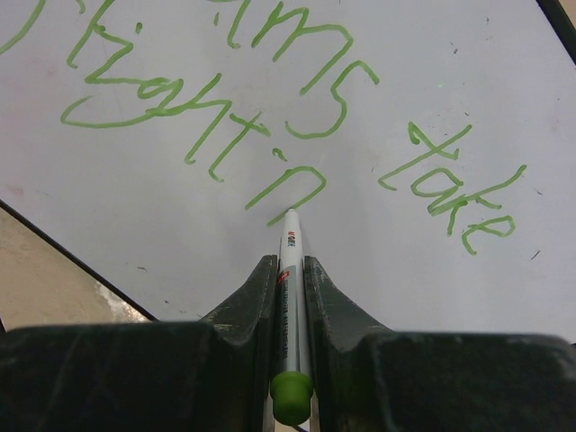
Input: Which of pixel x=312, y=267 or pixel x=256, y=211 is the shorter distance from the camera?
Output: Pixel x=312, y=267.
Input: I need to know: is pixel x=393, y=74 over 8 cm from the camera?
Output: Yes.
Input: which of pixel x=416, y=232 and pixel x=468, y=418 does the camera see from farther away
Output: Pixel x=416, y=232.
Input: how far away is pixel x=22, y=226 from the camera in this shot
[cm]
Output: About 27.2 cm.
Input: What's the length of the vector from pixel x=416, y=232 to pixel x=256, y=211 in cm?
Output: About 9.0 cm.
